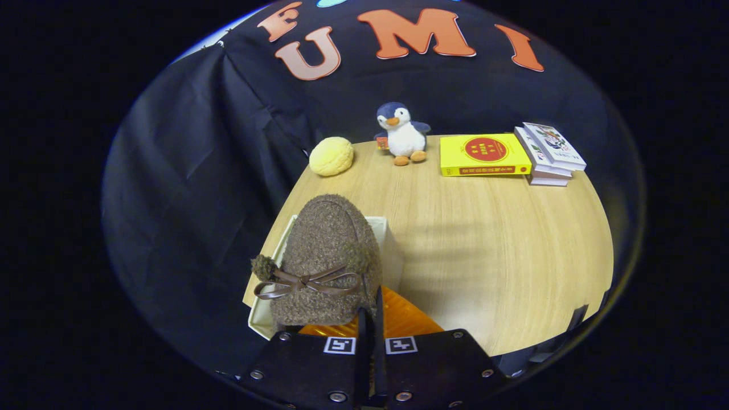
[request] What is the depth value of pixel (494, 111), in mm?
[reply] About 493 mm.
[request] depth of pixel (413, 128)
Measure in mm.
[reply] About 535 mm.
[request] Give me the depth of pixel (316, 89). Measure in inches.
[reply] About 27.1 in.
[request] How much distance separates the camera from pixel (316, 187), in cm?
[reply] About 68.3 cm.
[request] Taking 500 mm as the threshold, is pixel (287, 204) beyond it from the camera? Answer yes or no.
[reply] Yes.
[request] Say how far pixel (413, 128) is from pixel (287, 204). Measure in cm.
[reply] About 56.2 cm.
